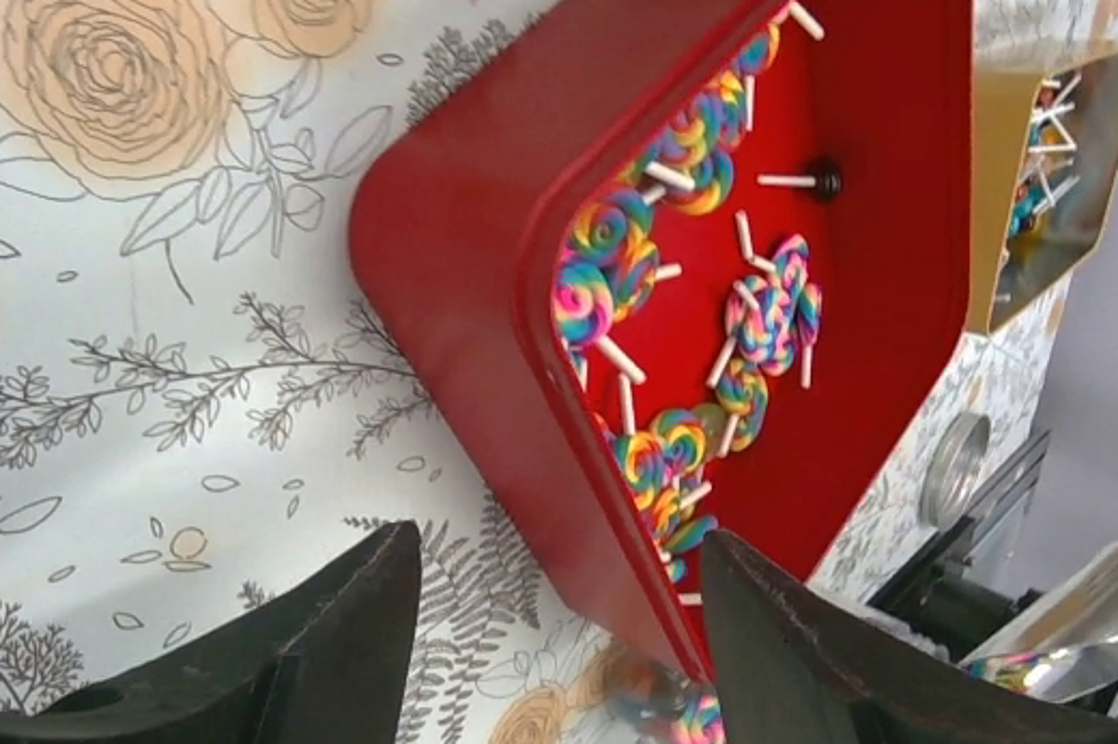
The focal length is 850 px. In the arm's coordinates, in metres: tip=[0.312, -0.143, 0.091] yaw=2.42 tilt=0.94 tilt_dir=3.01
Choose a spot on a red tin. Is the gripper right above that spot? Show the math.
Red tin: pixel (476, 201)
Where the gripper would land: (323, 437)
Gap right in the image ≈ 0.013 m
Gap up in the image ≈ 0.054 m
Image right, in the arm's axes = (cos(yaw), sin(yaw)) = (cos(2.42), sin(2.42)) = (-0.751, 0.661)
Image up, in the arm's axes = (-sin(yaw), cos(yaw)) = (-0.661, -0.751)
Move = gap right × image right + gap up × image up = 0.013 × (-0.751, 0.661) + 0.054 × (-0.661, -0.751) = (-0.045, -0.032) m
New position = tip + move = (0.312, -0.143) + (-0.045, -0.032) = (0.267, -0.175) m
Length of the move = √((-0.045)² + (-0.032)²) = 0.055 m
Lined up (within 0.02 m)? 0.055 ≥ 0.02, so no
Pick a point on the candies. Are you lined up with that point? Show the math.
Candies: pixel (766, 319)
Where the gripper would land: (323, 437)
Gap right in the image ≈ 0.168 m
Gap up in the image ≈ -0.003 m
Image right, in the arm's axes = (cos(yaw), sin(yaw)) = (cos(2.42), sin(2.42)) = (-0.751, 0.661)
Image up, in the arm's axes = (-sin(yaw), cos(yaw)) = (-0.661, -0.751)
Move = gap right × image right + gap up × image up = 0.168 × (-0.751, 0.661) + (-0.003) × (-0.661, -0.751) = (-0.124, 0.113) m
New position = tip + move = (0.312, -0.143) + (-0.124, 0.113) = (0.188, -0.030) m
Length of the move = √((-0.124)² + 0.113²) = 0.168 m
Lined up (within 0.02 m)? 0.168 ≥ 0.02, so no
